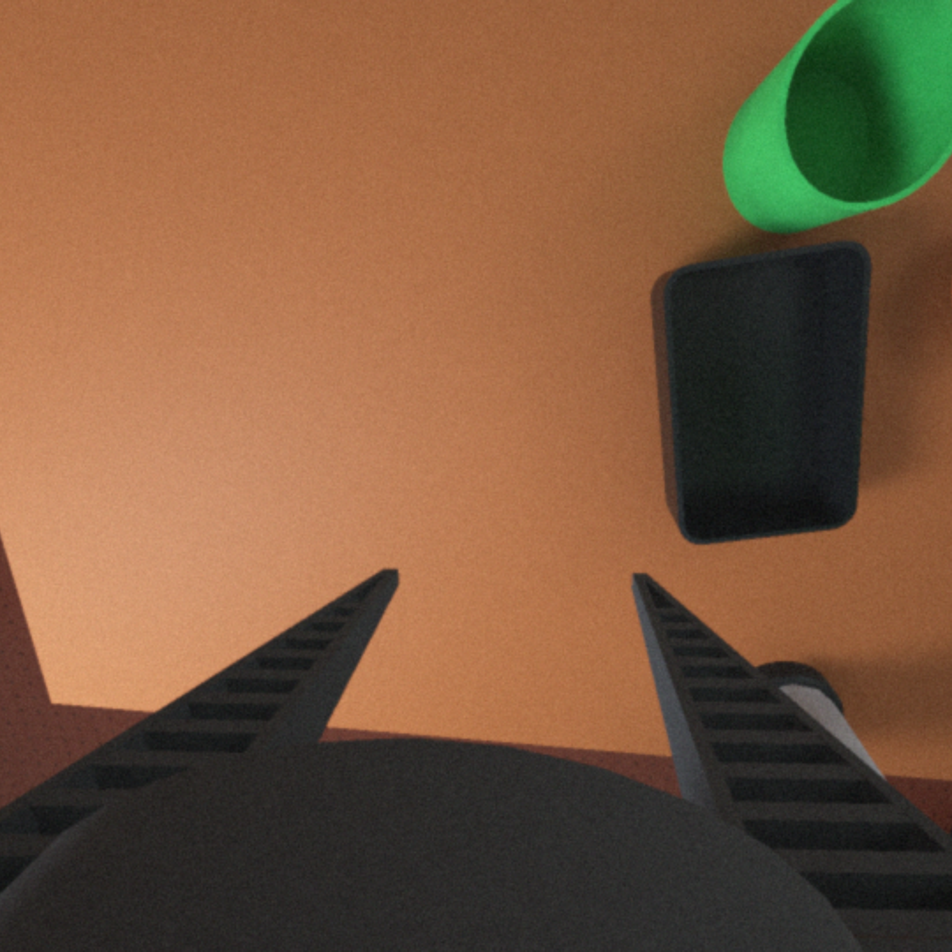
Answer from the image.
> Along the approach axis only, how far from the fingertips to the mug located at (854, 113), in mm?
197 millimetres.
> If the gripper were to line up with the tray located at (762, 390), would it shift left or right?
Right.
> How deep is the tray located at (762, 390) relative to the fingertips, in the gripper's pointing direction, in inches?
8.0 inches.
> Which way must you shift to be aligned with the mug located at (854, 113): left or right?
Right.
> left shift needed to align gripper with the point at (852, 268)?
No.
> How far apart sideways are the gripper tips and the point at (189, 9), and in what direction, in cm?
Left 18.7 centimetres.
